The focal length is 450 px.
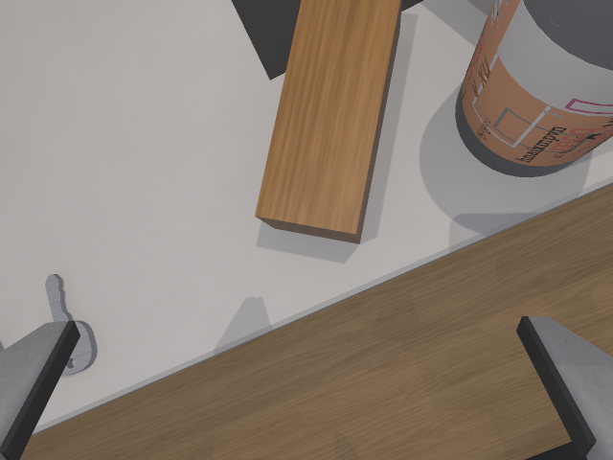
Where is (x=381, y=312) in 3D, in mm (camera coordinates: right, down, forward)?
(128, 141, 769)

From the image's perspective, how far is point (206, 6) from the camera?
0.198 metres

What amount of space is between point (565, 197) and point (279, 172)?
0.342ft

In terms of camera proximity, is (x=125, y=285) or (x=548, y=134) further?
(x=125, y=285)

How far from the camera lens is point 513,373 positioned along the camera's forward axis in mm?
724

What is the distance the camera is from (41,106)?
20.4 cm

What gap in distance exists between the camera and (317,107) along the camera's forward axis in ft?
0.500

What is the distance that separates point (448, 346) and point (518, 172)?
64.1 cm

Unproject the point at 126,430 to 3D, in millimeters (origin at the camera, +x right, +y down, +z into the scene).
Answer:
(-322, 360, 810)

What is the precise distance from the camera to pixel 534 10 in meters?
0.093

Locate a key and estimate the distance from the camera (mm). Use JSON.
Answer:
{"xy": [60, 312], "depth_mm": 185}

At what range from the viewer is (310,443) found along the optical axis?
0.757 meters

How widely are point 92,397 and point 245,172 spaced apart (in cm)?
10.9

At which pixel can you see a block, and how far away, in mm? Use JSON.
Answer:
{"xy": [330, 118], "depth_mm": 151}

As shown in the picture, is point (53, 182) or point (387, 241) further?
point (53, 182)

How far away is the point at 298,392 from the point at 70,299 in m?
0.640

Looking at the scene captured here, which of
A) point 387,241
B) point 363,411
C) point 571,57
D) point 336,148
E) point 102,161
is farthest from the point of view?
point 363,411

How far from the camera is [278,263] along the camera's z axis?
17.7cm

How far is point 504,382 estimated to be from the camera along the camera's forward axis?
2.375 feet
